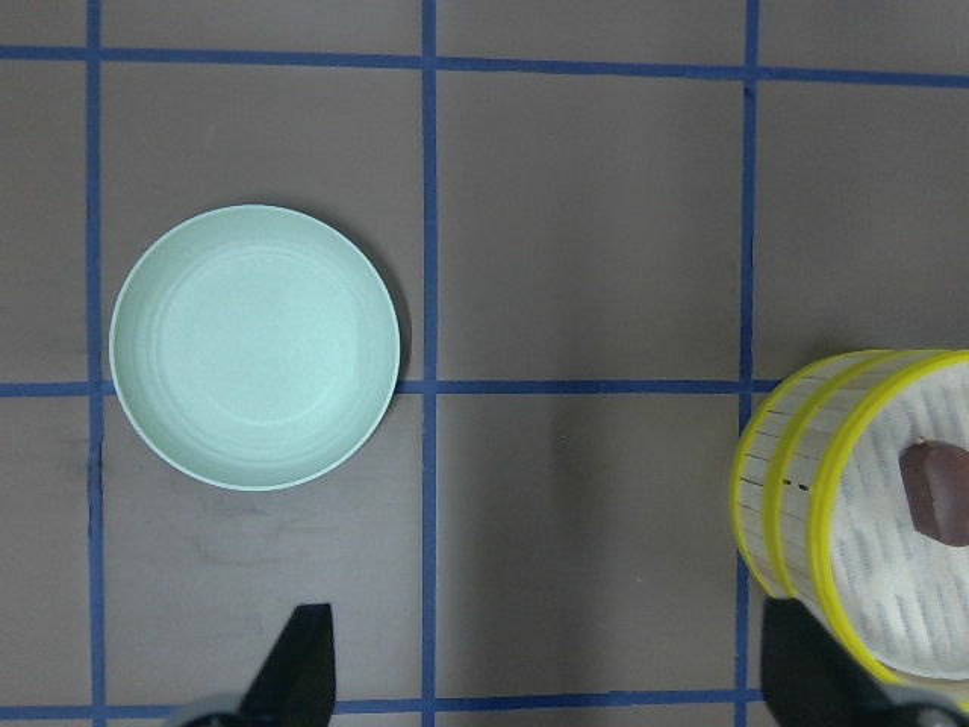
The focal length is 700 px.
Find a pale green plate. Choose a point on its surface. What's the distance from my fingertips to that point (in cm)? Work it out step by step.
Where the fingertips would meet: pixel (542, 617), depth ~ 16.0 cm
Pale green plate: pixel (258, 336), depth ~ 51.6 cm
Forward = object depth - fingertip depth = 51.6 - 16.0 = 35.6 cm
Right of the fingertips ~ -18.3 cm
Down from the fingertips ~ -7.7 cm
Straight-line distance = sqrt(forward**2 + right**2 + down**2) = sqrt(35.6**2 + (-18.3)**2 + (-7.7)**2) = 40.8 cm
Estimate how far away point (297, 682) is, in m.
0.121
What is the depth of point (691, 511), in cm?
54.1
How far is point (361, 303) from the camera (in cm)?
51.7
